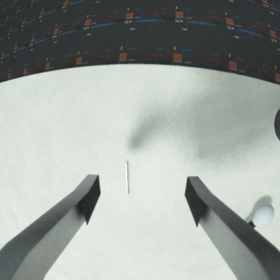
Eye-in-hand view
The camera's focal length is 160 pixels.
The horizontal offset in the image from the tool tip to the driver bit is 19 mm left.
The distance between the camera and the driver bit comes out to 178 mm.
